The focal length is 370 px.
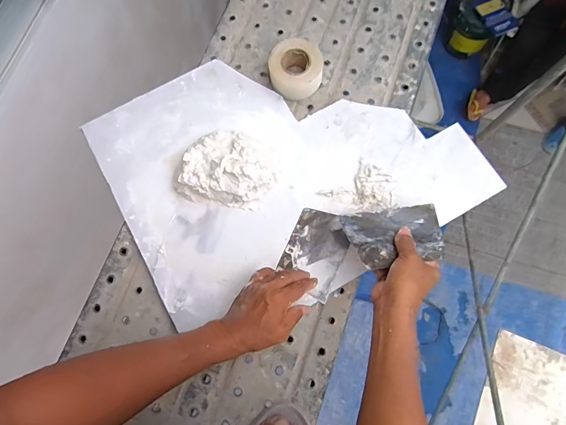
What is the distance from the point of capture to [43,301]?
4.264ft

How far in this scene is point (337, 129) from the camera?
702 millimetres

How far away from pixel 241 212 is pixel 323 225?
150 mm

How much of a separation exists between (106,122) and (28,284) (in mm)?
835

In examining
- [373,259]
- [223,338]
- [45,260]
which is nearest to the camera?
[223,338]

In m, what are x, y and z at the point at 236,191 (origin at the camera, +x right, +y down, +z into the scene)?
(-0.081, -0.036, 0.629)

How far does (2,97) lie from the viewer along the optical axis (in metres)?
1.00

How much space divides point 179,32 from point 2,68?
0.97m

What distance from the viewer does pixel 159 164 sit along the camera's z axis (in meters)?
0.70

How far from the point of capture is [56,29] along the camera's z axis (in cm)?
112.6

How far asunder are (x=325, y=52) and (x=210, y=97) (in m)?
0.26

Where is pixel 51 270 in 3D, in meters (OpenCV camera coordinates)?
(-0.819, 0.205, 1.292)

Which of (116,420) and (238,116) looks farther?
(238,116)

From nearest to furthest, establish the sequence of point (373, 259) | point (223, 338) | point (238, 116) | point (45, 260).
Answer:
point (223, 338) → point (373, 259) → point (238, 116) → point (45, 260)

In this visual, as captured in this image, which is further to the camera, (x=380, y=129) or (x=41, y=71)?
(x=41, y=71)

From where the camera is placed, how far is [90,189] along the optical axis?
1.33m

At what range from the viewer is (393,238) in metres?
0.55

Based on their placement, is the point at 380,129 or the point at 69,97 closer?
the point at 380,129

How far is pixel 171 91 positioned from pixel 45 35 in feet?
2.20

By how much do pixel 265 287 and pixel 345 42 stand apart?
552 mm

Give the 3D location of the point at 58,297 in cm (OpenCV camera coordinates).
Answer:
(-82.5, 31.1, 134.4)

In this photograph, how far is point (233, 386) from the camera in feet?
1.96

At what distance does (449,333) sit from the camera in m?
2.59
